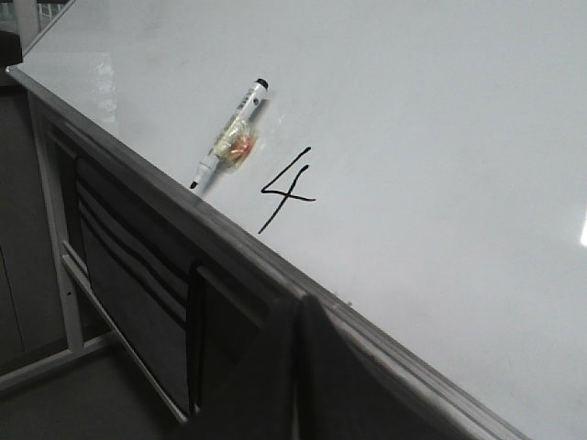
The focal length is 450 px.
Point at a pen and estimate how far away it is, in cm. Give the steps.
Location: (233, 144)
Edges: (222, 130), (249, 149)
Span in pixels = sqrt((249 - 222)^2 + (149 - 130)^2) = 33 px
Physical span: about 3.1 cm
Depth = focal length * physical span / span in pixels = 450 * 3.1 / 33 = 42.3 cm
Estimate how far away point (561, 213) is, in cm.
28.7
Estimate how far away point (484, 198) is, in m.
0.311
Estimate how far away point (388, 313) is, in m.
0.303
